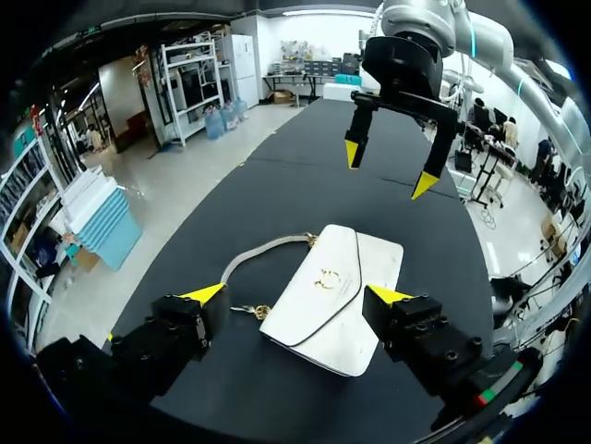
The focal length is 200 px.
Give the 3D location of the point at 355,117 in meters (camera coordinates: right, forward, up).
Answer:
(0.079, 0.225, 0.135)

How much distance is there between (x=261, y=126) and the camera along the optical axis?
327.2 centimetres

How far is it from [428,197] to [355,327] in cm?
42.8

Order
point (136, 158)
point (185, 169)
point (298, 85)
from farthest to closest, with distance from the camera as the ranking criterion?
point (298, 85), point (136, 158), point (185, 169)

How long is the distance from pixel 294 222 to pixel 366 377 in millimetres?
311

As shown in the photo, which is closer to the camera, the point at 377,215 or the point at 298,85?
the point at 377,215

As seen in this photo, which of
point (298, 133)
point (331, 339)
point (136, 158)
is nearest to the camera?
point (331, 339)

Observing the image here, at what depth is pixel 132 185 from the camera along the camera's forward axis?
2103 mm

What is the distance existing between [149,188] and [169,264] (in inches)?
94.99

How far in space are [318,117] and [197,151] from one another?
2.46 metres

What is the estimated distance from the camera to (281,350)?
0.23 m

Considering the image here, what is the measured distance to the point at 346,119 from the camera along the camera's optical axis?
90.0 centimetres

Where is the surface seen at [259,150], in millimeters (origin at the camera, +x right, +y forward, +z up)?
(-125, 638, 240)

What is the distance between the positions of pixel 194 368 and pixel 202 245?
0.771 ft

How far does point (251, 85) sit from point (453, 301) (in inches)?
217.44

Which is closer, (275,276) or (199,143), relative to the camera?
(275,276)

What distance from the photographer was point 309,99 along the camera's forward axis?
16.015ft

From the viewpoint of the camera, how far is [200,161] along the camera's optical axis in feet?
7.82

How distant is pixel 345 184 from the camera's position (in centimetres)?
48.3

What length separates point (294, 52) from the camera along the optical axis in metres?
4.13

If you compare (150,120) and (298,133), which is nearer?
(298,133)

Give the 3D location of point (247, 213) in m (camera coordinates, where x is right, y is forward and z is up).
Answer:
(-0.103, 0.418, 0.015)

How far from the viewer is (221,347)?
22.5cm
